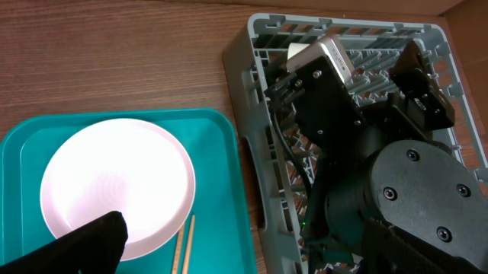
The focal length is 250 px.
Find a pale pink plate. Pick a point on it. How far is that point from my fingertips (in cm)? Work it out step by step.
Where the fingertips would meet: pixel (242, 225), depth ~ 9.5 cm
Pale pink plate: pixel (119, 168), depth ~ 34.4 cm
Forward = object depth - fingertip depth = 34.4 - 9.5 = 24.9 cm
Right of the fingertips ~ -17.4 cm
Down from the fingertips ~ 1.0 cm
Distance = sqrt(forward**2 + right**2 + down**2) = sqrt(24.9**2 + (-17.4)**2 + 1.0**2) = 30.4 cm
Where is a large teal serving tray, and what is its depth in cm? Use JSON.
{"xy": [223, 250], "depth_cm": 37.7}
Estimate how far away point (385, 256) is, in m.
0.081
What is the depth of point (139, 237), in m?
0.336
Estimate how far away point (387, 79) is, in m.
0.520
